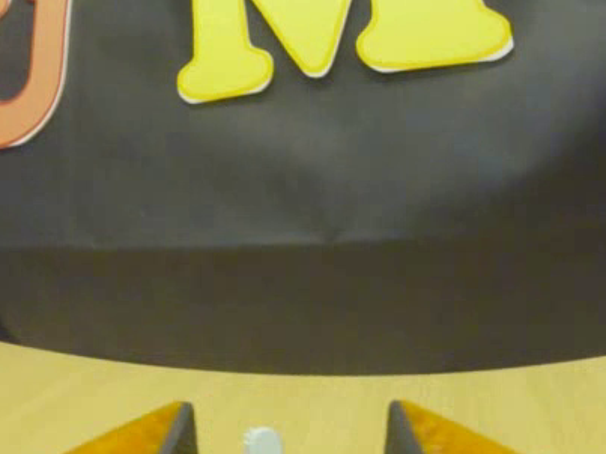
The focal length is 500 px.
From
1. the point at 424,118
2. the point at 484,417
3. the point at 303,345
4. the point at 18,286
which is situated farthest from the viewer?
the point at 18,286

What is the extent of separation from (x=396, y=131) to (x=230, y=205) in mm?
180

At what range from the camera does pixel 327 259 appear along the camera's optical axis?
47.4cm

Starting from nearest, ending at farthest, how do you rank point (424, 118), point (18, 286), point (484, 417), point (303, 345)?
point (484, 417), point (424, 118), point (303, 345), point (18, 286)

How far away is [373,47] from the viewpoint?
427 millimetres

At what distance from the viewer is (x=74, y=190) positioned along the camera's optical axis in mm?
537

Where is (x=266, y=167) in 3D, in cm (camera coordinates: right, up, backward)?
(-3.4, 6.6, -47.3)

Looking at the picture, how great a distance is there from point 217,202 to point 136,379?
24.6 cm

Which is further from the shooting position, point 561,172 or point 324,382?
point 324,382

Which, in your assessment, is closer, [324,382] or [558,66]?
[558,66]

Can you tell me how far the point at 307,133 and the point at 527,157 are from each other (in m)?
0.203

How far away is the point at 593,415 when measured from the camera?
323mm

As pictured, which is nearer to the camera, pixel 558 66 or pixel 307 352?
pixel 558 66

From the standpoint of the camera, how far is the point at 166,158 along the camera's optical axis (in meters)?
0.501

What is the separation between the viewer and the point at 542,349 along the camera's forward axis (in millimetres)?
443

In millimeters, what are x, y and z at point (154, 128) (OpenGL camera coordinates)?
(-156, 120, -501)

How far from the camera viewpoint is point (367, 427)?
0.380 metres

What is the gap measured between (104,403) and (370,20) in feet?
1.656

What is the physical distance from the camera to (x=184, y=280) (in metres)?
0.521

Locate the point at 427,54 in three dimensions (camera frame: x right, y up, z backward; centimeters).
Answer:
(11.4, 17.7, -41.4)

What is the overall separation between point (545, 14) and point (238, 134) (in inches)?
12.74

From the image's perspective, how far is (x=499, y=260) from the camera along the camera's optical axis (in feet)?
1.422

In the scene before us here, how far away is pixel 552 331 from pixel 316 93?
1.139ft
